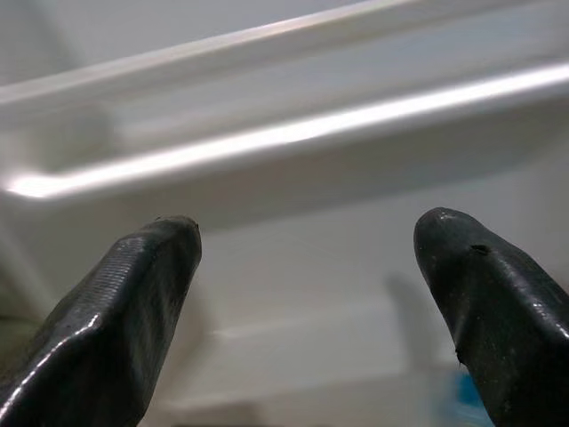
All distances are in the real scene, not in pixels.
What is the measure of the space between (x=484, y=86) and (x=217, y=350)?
0.978 feet

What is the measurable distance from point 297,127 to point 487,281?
13.3 centimetres

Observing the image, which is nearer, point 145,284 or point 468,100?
point 145,284

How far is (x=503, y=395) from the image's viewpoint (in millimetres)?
66

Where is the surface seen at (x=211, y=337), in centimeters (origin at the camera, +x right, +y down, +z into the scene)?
(-7.3, 11.8, 33.9)

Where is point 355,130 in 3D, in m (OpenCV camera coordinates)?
(0.033, -0.041, 0.177)

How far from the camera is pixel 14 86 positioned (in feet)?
0.552

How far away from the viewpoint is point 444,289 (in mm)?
84

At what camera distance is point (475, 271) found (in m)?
0.071

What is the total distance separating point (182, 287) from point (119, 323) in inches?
1.21

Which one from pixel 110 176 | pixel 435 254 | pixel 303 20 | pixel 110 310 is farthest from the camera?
pixel 110 176

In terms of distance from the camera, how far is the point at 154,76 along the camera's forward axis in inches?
6.57

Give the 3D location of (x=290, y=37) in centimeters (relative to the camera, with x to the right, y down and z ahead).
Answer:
(0.1, -7.8, 15.8)

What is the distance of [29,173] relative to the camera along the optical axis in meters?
0.182

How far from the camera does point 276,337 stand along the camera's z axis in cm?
33.5

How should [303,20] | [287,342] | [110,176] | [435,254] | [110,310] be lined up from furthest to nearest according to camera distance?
[287,342] → [110,176] → [303,20] → [435,254] → [110,310]

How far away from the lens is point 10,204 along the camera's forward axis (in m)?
0.175

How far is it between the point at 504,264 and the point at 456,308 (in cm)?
1.9

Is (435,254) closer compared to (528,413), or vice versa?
(528,413)

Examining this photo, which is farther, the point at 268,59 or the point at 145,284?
the point at 268,59

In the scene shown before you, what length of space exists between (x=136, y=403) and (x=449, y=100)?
6.61 inches

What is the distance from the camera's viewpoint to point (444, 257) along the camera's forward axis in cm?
8.2

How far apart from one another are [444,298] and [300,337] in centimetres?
26.4
